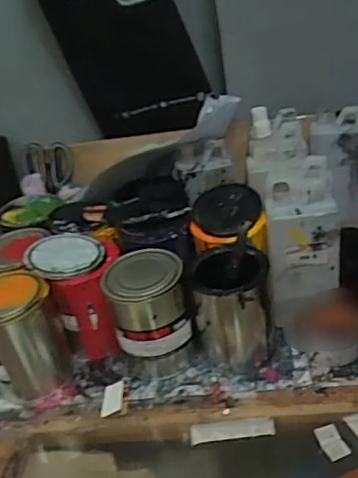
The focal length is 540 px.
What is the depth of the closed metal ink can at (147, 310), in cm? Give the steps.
Edges: (146, 248), (146, 359)
True span ~ 15.0 cm
Span in the image = 359 - 248 = 111 px
Depth = focal length * true span / span in the image = 540 * 15.0 / 111 = 73.0 cm
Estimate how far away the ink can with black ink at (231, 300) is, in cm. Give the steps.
Edges: (227, 245), (234, 370)
True span ~ 17.4 cm
Span in the image = sqrt((234 - 227)**2 + (370 - 245)**2) = 125 px
Depth = focal length * true span / span in the image = 540 * 17.4 / 125 = 75.2 cm
